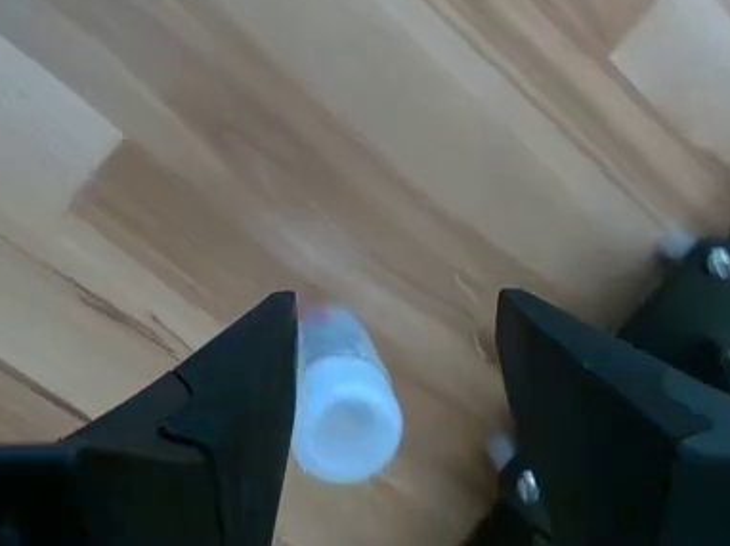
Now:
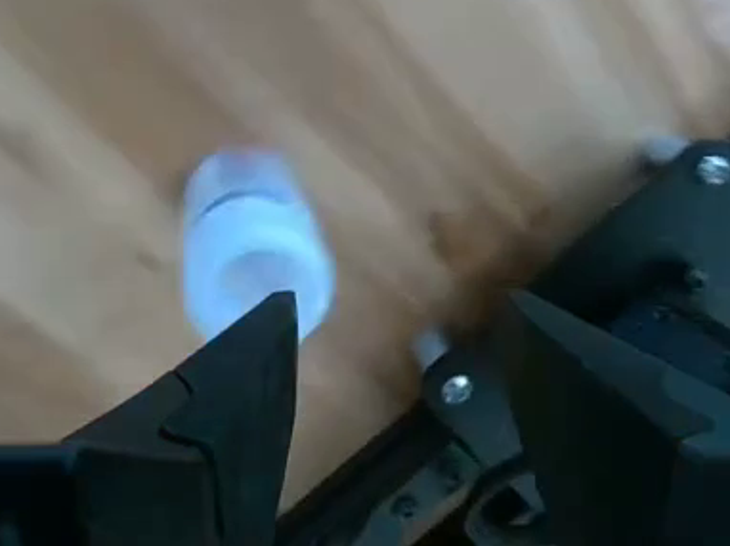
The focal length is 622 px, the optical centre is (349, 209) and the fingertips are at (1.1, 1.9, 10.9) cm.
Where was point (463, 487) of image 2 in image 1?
out of view
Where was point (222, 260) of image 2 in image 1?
[319, 409]
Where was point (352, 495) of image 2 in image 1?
out of view
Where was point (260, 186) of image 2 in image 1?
[337, 339]
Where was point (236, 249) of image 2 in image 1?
[327, 398]
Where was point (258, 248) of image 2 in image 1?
[343, 398]
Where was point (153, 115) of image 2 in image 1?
[249, 292]
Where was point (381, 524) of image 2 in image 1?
out of view
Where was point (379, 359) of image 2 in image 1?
[458, 466]
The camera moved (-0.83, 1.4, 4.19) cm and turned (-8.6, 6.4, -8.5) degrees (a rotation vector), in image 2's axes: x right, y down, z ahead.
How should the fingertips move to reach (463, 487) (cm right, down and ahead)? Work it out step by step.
Match in image 1: out of view, so can't triangulate
Depth by eye: about 21.5 cm
Right of the camera = (x - centre x) * depth / focal length = (463 - 349) * 21.5 / 622 = 3.9 cm
Down from the camera = (y - centre y) * depth / focal length = (487 - 209) * 21.5 / 622 = 9.6 cm
From the fingertips = (right, down, depth) - fingertips = (3.9, 9.6, 21.5) - (1.1, 1.9, 10.9) = (2.8, 7.7, 10.6) cm
Between the fingers? no
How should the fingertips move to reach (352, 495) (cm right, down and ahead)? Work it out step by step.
Match in image 1: out of view, so can't triangulate
Depth by eye: about 22.2 cm
Right of the camera = (x - centre x) * depth / focal length = (352 - 349) * 22.2 / 622 = 0.1 cm
Down from the camera = (y - centre y) * depth / focal length = (495 - 209) * 22.2 / 622 = 10.2 cm
From the fingertips = (right, down, depth) - fingertips = (0.1, 10.2, 22.2) - (1.1, 1.9, 10.9) = (-1.0, 8.3, 11.3) cm
Between the fingers? no
